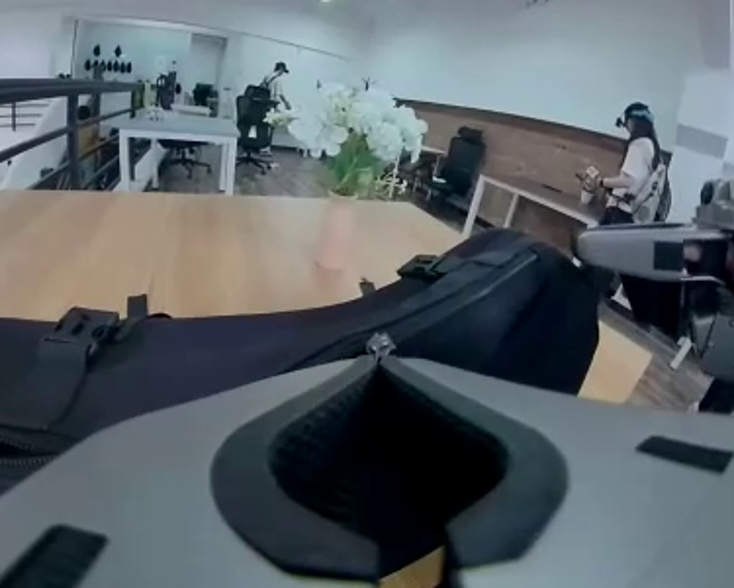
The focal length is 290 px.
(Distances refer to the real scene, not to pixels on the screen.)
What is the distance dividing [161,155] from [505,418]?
13.191ft

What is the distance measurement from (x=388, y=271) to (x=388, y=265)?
0.023 meters

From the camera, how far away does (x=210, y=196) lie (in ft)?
2.113

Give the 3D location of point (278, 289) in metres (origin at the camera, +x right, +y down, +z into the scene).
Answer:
(-0.125, -0.004, 0.418)

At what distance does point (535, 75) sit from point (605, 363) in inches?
129.57

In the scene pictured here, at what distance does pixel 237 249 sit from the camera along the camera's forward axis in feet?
1.574

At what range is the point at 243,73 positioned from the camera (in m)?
3.882

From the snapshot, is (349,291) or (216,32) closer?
(349,291)

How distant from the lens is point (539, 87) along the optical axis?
2.268m

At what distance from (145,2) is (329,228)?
595.5 centimetres

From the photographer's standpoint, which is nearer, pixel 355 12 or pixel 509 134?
pixel 509 134

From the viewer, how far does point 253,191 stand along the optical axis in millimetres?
2939

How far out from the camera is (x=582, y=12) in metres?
1.605

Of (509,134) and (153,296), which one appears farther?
(509,134)

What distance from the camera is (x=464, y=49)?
277.3 cm

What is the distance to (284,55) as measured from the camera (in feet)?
12.806

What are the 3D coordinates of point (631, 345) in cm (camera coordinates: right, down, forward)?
(46.5, 12.0, 43.7)
